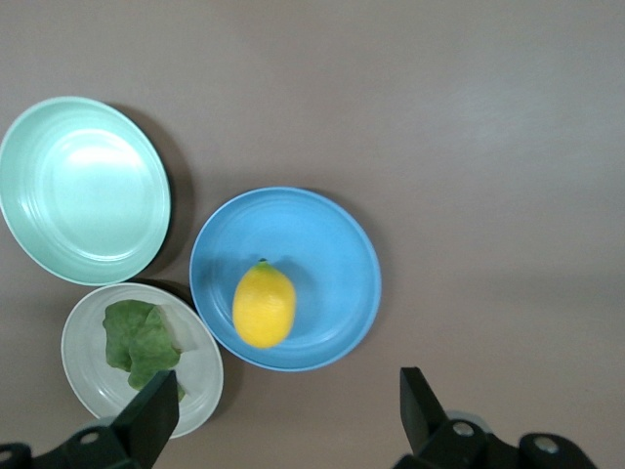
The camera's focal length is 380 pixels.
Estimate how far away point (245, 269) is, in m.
0.409
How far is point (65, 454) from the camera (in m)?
0.097
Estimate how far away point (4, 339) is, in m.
0.485
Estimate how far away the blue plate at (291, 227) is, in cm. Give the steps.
Real size ≈ 19.9 cm
Opposite edges: (190, 278), (380, 278)
Size in pixels = 380 − 190 = 190 px
Distance = focal length × real size ÷ size in pixels = 380 × 19.9 ÷ 190 = 39.8 cm
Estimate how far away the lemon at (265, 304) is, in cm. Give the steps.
Real size ≈ 6.9 cm
Opposite edges: (238, 332), (289, 281)
Size in pixels = √((289 − 238)² + (332 − 281)²) = 72 px
Distance = focal length × real size ÷ size in pixels = 380 × 6.9 ÷ 72 = 36.4 cm
